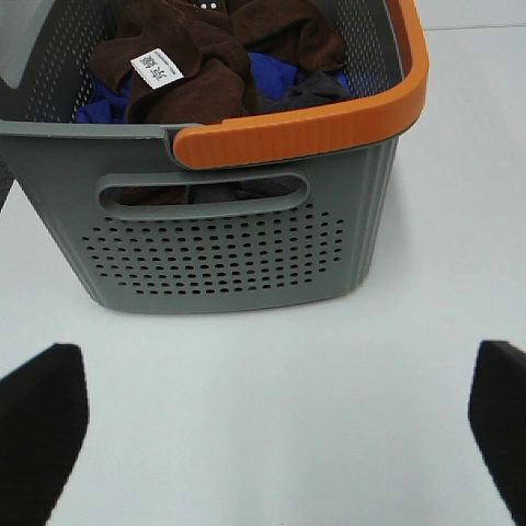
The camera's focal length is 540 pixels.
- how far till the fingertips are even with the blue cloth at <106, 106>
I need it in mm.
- The blue cloth at <106, 106> is 378 mm ahead.
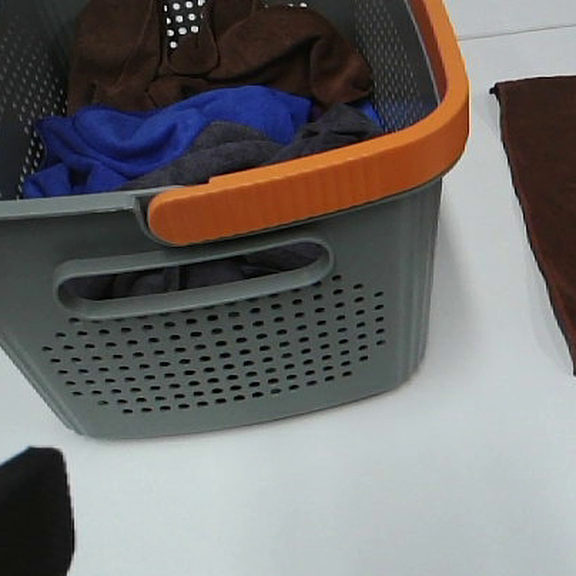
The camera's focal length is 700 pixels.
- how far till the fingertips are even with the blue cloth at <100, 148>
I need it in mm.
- The blue cloth at <100, 148> is 374 mm ahead.
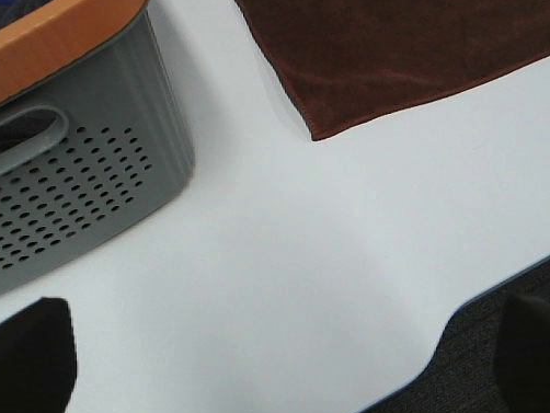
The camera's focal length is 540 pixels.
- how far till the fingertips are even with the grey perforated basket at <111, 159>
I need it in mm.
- The grey perforated basket at <111, 159> is 201 mm ahead.
